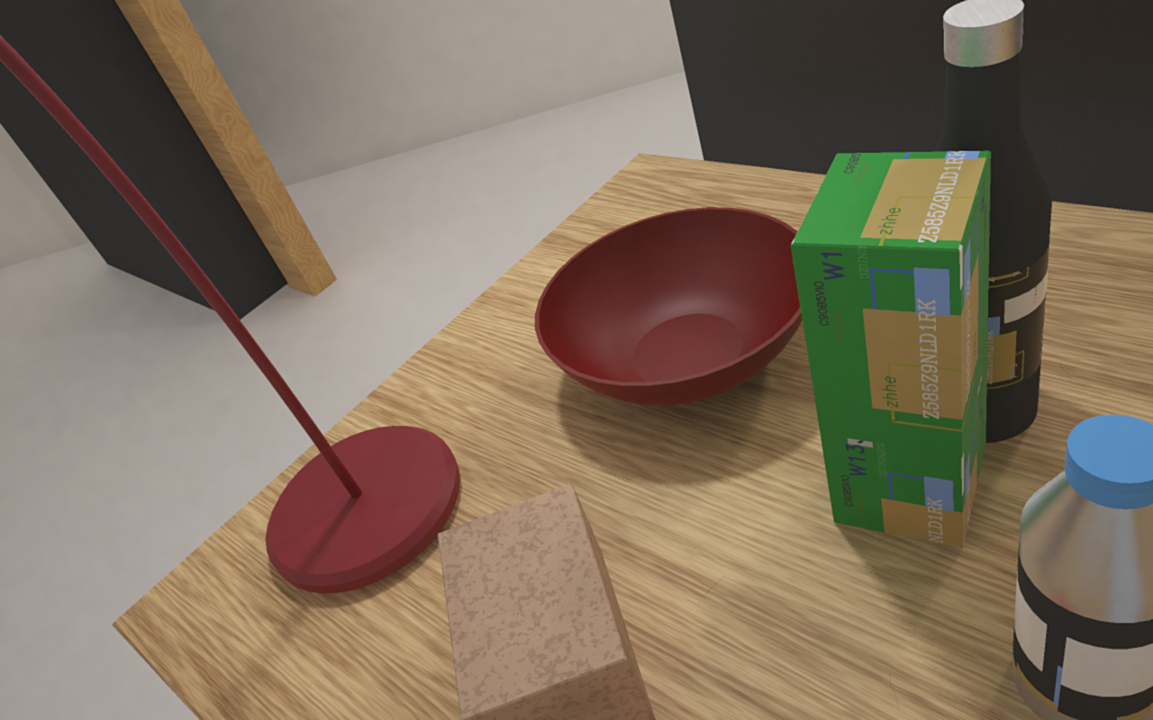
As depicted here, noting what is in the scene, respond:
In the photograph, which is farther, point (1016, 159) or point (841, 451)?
point (841, 451)

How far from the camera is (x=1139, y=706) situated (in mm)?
335

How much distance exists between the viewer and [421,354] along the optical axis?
699 millimetres

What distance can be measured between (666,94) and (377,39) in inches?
34.19

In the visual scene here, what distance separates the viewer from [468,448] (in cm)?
59.6

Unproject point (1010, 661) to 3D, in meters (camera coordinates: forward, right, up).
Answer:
(0.386, 0.194, -0.135)

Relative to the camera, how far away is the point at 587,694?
38.2 cm

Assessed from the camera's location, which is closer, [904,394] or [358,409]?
[904,394]

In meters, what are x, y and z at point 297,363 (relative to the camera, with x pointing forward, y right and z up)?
(2.016, -0.651, -0.007)

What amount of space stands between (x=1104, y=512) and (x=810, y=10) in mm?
598

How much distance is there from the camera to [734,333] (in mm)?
602

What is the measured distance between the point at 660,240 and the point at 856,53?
0.927 ft

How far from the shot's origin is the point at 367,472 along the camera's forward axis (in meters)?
0.580

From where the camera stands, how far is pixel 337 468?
1.790ft

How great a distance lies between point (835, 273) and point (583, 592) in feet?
0.606

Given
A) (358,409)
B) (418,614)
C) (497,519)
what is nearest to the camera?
(497,519)

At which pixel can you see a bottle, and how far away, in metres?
[1089,580], 0.293 metres

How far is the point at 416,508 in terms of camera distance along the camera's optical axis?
1.775ft
